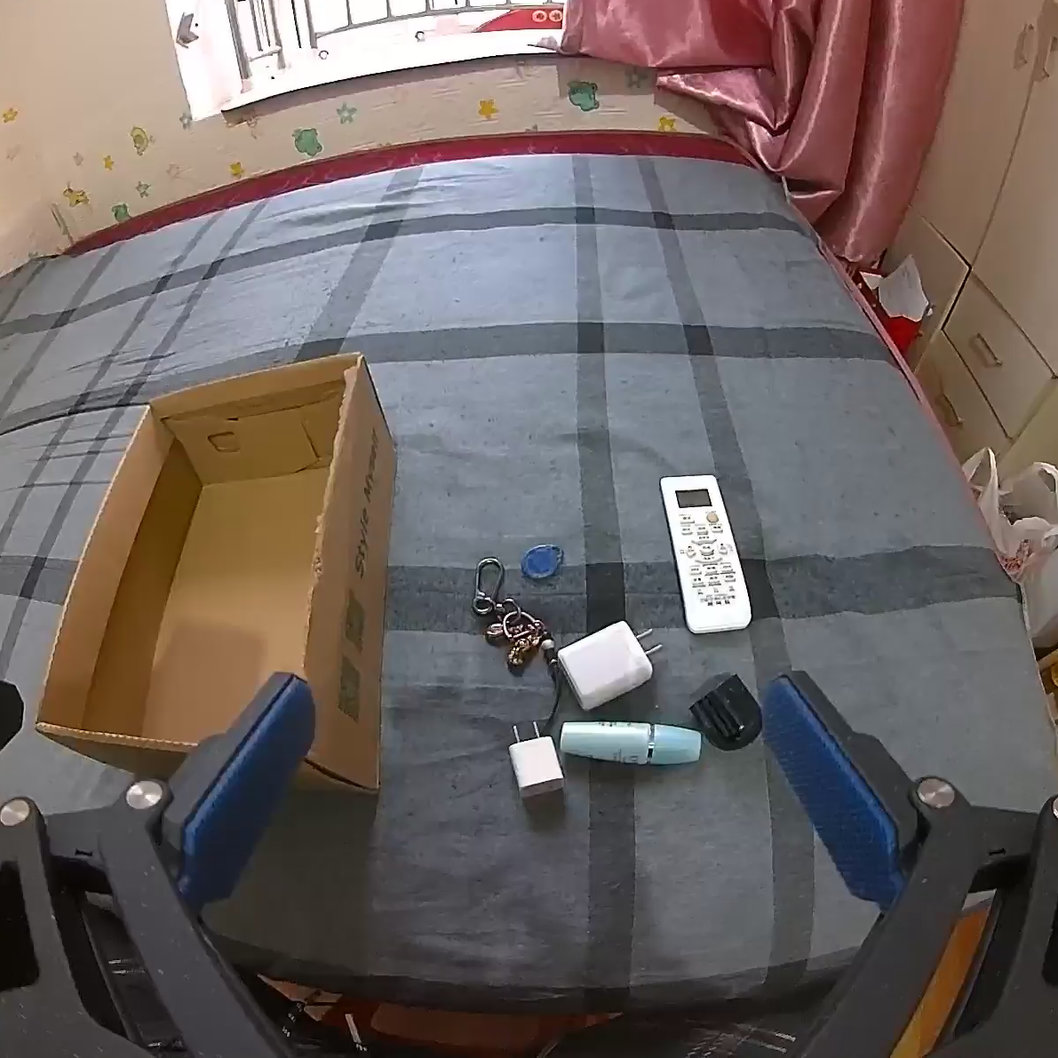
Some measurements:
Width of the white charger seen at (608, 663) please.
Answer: Around 5.3 cm
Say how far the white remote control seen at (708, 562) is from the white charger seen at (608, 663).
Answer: Around 11.0 cm
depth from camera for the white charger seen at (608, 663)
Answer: Around 34.2 cm
